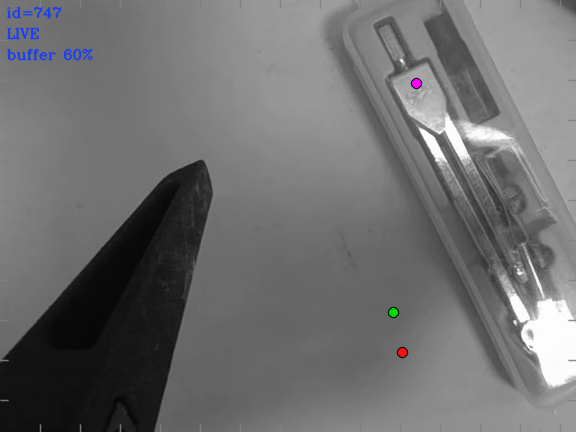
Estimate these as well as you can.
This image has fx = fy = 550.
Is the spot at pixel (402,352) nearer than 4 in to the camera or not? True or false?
False.
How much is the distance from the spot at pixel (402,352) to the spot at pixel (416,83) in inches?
3.1
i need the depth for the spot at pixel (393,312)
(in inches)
6.5
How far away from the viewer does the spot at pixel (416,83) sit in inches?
6.0
